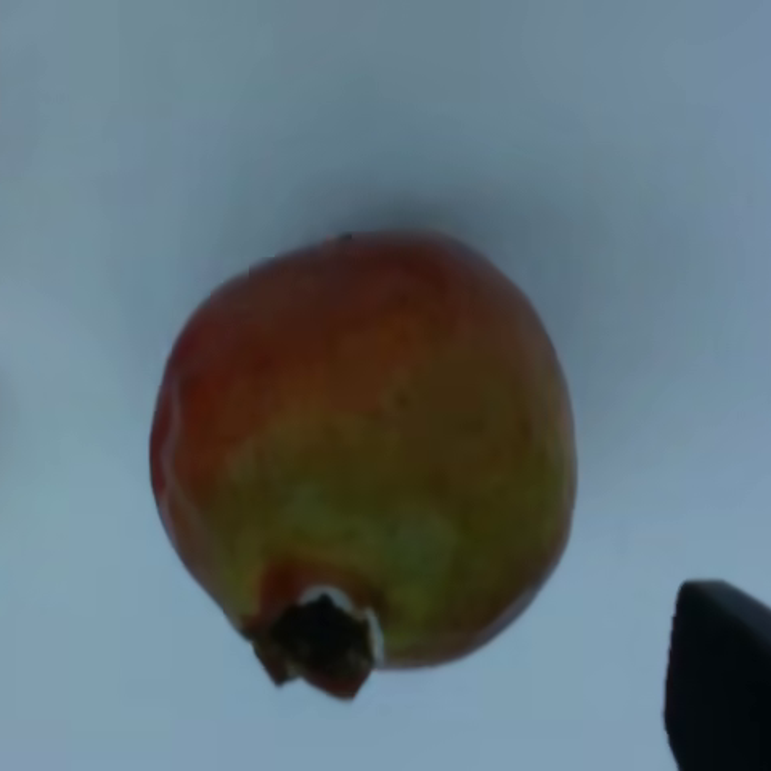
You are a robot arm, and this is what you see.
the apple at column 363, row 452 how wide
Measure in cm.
8 centimetres

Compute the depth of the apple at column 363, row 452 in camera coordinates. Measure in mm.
152 millimetres

